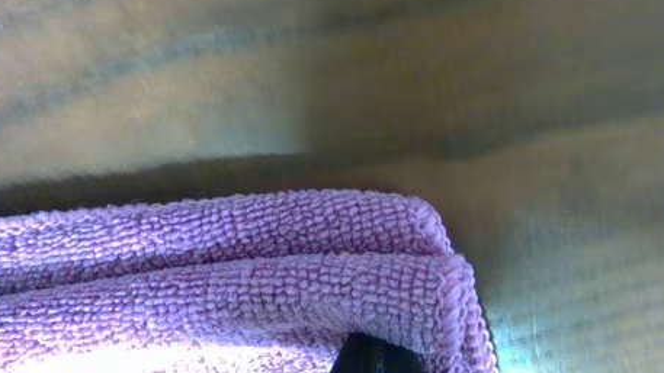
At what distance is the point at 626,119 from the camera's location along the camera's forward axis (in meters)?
0.076

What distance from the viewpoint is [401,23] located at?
0.079 metres

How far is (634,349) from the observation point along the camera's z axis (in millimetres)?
88

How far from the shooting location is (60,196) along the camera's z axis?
0.332ft

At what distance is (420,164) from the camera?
8.5cm

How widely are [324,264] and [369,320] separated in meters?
0.013

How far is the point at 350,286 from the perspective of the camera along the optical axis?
0.267 feet

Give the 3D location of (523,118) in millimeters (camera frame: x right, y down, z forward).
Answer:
(33, -12, 79)

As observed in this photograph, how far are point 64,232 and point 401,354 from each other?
0.073 metres

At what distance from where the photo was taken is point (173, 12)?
8.5 centimetres

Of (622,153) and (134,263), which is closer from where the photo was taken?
(622,153)

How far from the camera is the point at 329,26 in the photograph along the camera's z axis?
81 mm

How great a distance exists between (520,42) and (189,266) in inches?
2.94

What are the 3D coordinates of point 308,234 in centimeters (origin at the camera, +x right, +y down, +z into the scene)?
(-0.4, 0.9, 8.9)

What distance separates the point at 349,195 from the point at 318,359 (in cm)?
3.4

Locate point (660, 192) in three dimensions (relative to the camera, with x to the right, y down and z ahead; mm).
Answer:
(58, 1, 79)

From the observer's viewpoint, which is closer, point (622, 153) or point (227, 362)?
point (622, 153)

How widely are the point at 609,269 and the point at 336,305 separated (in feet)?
0.170

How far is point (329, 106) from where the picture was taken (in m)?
0.085
